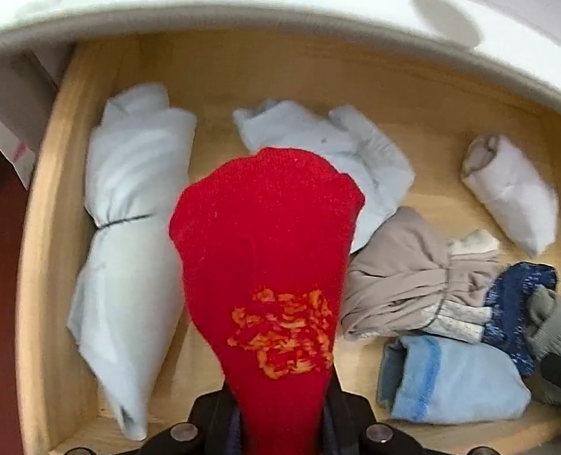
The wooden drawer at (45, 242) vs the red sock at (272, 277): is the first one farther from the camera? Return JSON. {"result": true}
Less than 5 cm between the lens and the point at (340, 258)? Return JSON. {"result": false}
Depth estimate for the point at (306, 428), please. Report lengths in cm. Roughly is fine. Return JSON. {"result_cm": 9}
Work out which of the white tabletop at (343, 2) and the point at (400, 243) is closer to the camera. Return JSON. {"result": "white tabletop at (343, 2)"}
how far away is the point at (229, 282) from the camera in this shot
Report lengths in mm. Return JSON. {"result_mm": 92}
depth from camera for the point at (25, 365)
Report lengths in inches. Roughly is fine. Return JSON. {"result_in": 4}
